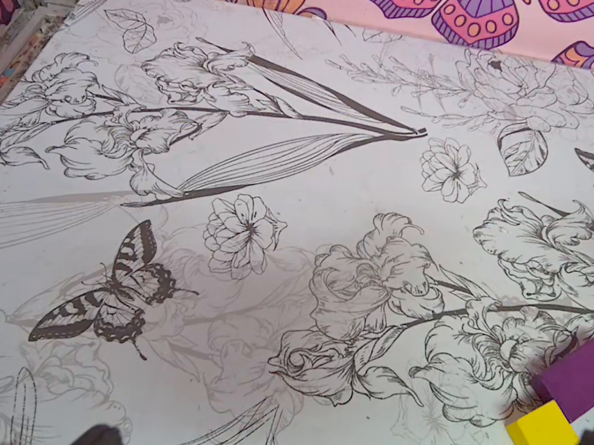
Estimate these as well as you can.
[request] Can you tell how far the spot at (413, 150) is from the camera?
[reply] approx. 384 mm
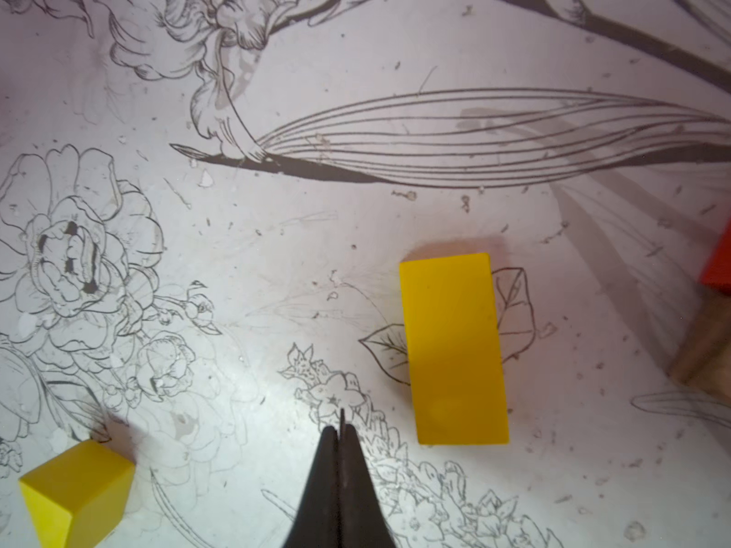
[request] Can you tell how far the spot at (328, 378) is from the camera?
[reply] approx. 129 mm
